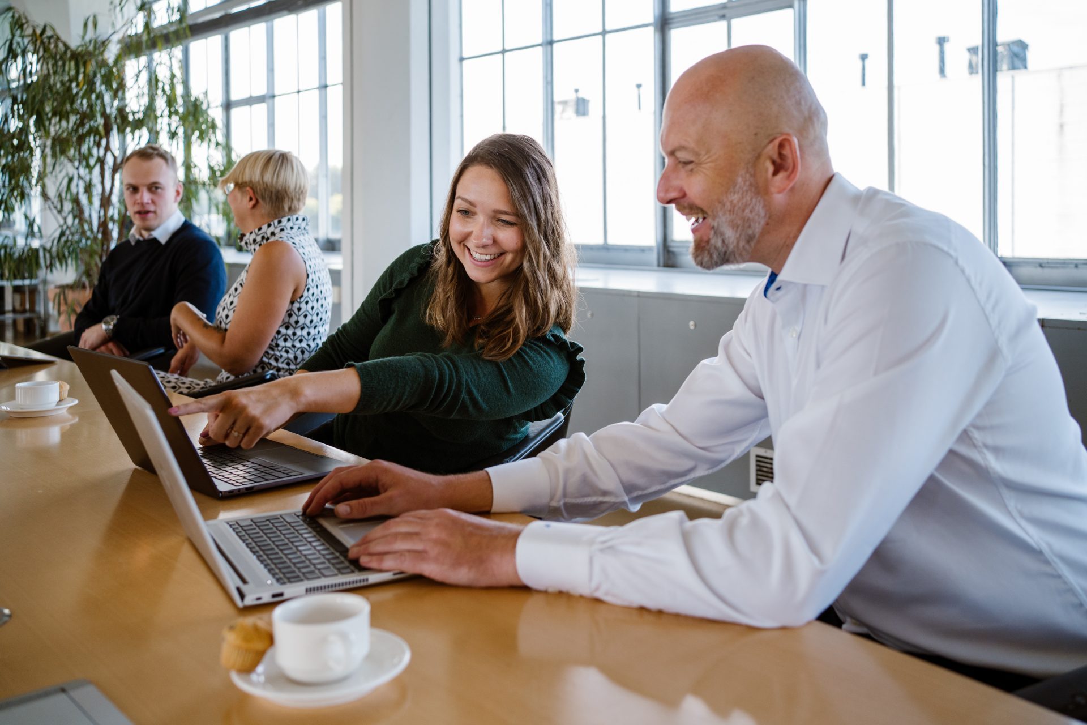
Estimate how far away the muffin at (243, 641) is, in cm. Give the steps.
Endpoints: (247, 617), (247, 673)
Real size ~ 5.1 cm
Apparent size = 673 - 617 = 56 px
Focal length ~ 950 px
Depth = focal length * real size / apparent size = 950 * 5.1 / 56 = 86.5 cm
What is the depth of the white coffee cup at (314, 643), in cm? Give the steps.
Endpoints: (273, 636), (370, 636)
Real size ~ 8.4 cm
Apparent size = 370 - 273 = 97 px
Depth = focal length * real size / apparent size = 950 * 8.4 / 97 = 82.3 cm
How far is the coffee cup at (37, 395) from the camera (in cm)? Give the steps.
Endpoints: (15, 399), (65, 397)
Real size ~ 11.8 cm
Apparent size = sqrt((65 - 15)**2 + (399 - 397)**2) = 50 px
Depth = focal length * real size / apparent size = 950 * 11.8 / 50 = 224.2 cm
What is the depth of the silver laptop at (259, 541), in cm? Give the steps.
Endpoints: (127, 411), (407, 577)
Real size ~ 40.4 cm
Apparent size = sqrt((407 - 127)**2 + (577 - 411)**2) = 326 px
Depth = focal length * real size / apparent size = 950 * 40.4 / 326 = 117.7 cm
